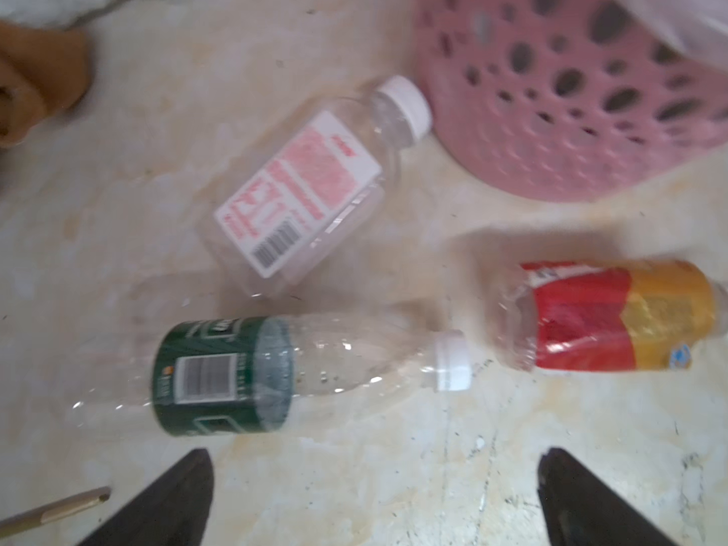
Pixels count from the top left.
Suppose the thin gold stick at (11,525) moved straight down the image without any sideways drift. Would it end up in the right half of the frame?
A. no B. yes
A.
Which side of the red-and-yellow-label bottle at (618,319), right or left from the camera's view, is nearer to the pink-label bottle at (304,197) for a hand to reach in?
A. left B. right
A.
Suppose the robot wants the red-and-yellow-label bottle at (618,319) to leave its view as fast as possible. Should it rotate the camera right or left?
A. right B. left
B.
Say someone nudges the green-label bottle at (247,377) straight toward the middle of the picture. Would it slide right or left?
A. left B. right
B.
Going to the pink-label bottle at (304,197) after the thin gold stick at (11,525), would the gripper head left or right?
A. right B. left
A.
